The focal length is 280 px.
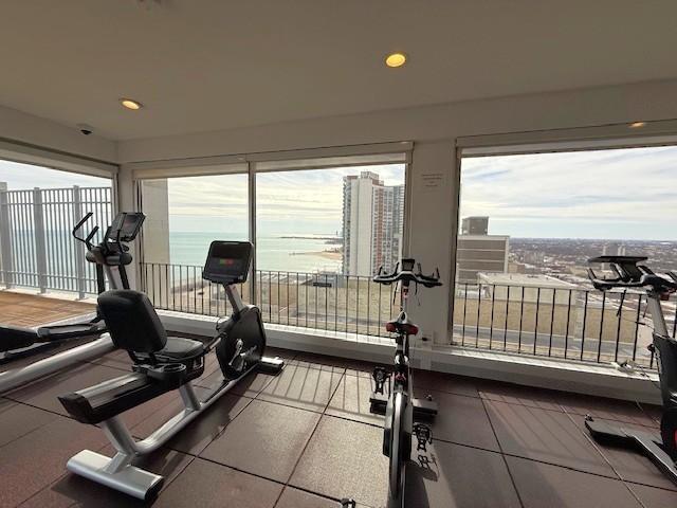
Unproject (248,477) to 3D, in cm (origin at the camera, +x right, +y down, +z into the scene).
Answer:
(-49, 122, 153)

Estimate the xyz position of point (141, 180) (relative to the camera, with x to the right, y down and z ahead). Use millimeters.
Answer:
(-2699, -1006, 3834)

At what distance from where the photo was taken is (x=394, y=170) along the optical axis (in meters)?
2.96

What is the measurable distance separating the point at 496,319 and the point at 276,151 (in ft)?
9.81

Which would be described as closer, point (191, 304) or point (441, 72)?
point (441, 72)

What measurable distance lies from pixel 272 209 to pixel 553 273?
3101 mm

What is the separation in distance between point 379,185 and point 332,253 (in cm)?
99

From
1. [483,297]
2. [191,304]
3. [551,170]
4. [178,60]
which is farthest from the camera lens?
[191,304]

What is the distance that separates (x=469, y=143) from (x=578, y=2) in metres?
1.14

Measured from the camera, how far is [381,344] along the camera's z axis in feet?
9.41

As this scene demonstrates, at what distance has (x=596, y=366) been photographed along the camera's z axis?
7.98ft

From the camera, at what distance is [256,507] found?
1.37 meters

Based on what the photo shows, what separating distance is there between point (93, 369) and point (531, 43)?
4.36 m

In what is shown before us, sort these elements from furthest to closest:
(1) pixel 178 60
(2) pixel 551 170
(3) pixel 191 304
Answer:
(3) pixel 191 304
(2) pixel 551 170
(1) pixel 178 60

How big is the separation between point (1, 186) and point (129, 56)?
4.94 metres

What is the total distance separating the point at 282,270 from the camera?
3.65 m

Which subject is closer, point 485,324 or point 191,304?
point 485,324

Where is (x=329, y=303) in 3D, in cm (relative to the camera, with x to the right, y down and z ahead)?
(-12, 66, 377)

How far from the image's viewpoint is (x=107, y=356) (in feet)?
9.70

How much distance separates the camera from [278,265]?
362 centimetres

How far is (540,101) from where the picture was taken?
2340 millimetres

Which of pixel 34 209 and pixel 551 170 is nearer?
pixel 551 170

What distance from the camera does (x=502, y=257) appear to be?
9.12 feet
